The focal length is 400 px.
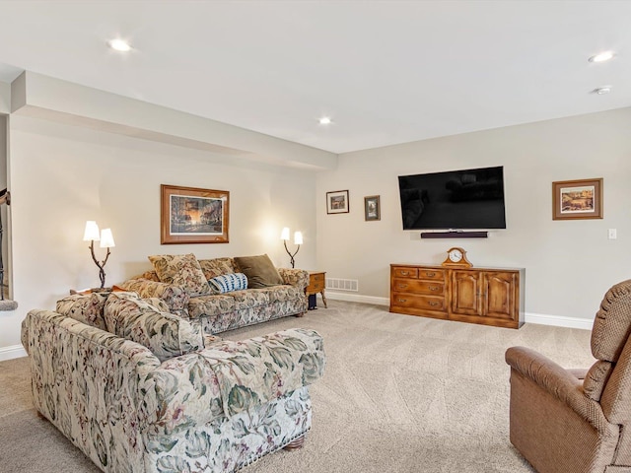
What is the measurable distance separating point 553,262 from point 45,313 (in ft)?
17.3

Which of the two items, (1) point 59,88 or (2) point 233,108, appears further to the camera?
(2) point 233,108

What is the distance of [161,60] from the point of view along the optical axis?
319cm

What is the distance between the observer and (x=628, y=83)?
12.3 ft

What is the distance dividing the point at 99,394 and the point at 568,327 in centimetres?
506

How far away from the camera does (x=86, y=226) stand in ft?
13.6

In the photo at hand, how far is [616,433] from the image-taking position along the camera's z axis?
147 centimetres

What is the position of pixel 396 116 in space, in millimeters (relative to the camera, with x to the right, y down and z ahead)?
(983, -1448, 4781)

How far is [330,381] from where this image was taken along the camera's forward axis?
3146 millimetres

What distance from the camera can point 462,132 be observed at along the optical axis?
18.3 feet

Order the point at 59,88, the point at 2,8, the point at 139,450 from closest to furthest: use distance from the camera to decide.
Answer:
1. the point at 139,450
2. the point at 2,8
3. the point at 59,88

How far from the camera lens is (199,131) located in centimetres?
476

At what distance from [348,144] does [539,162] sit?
268 cm

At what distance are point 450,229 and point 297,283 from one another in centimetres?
231

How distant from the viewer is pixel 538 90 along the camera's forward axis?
3896 millimetres

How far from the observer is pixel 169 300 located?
405 cm

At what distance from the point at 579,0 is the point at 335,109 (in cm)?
251

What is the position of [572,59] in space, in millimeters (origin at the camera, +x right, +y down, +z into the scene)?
(2078, -1432, 3201)

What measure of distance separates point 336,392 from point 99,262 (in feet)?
10.0

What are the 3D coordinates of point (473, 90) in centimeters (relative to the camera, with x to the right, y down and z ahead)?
(156, -144, 389)

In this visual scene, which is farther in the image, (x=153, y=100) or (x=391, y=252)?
(x=391, y=252)

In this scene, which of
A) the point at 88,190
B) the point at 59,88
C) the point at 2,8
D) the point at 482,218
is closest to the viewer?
the point at 2,8

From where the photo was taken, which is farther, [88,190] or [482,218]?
[482,218]
